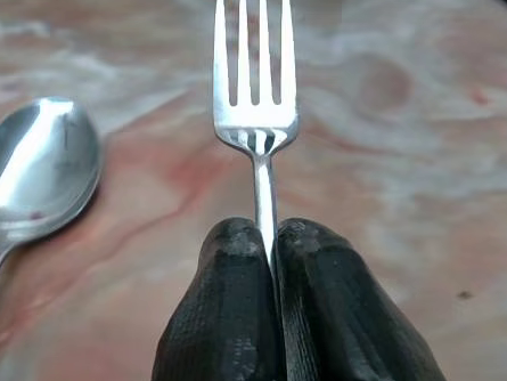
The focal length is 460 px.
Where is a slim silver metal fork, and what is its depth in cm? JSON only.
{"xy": [262, 128], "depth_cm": 15.4}
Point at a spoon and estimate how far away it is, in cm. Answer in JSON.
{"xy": [38, 168], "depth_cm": 17.8}
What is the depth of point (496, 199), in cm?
16.0
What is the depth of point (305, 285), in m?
0.065
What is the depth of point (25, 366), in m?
0.114
